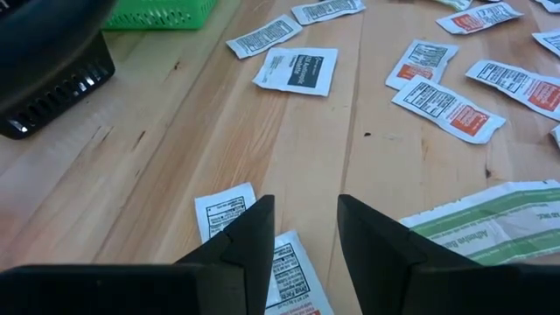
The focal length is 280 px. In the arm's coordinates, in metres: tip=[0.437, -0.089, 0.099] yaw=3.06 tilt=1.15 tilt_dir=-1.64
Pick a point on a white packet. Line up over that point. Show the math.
White packet: at (424, 97)
Spot straight below the gripper: (305, 258)
Error right in the image ~ 0.085 m
Error up in the image ~ 0.100 m
Image right, in the arm's axes = (cos(yaw), sin(yaw)) = (cos(3.06), sin(3.06)) = (-0.997, 0.082)
Image up, in the arm's axes = (-sin(yaw), cos(yaw)) = (-0.082, -0.997)
Move = error right * image right + error up * image up = 0.085 * (-0.997, 0.082) + 0.100 * (-0.082, -0.997) = (-0.093, -0.093) m
New position = tip + move = (0.437, -0.089) + (-0.093, -0.093) = (0.344, -0.182) m
Length of the move = sqrt((-0.093)**2 + (-0.093)**2) = 0.132 m
Lined up already (within 0.02 m)? 0.132 >= 0.02, so no
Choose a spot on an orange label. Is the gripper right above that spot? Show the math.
Orange label: at (469, 121)
Spot straight below the gripper: (305, 258)
Error right in the image ~ 0.105 m
Error up in the image ~ 0.077 m
Image right, in the arm's axes = (cos(yaw), sin(yaw)) = (cos(3.06), sin(3.06)) = (-0.997, 0.082)
Image up, in the arm's axes = (-sin(yaw), cos(yaw)) = (-0.082, -0.997)
Move = error right * image right + error up * image up = 0.105 * (-0.997, 0.082) + 0.077 * (-0.082, -0.997) = (-0.111, -0.068) m
New position = tip + move = (0.437, -0.089) + (-0.111, -0.068) = (0.326, -0.157) m
Length of the move = sqrt((-0.111)**2 + (-0.068)**2) = 0.130 m
Lined up (within 0.02 m)? 0.130 >= 0.02, so no
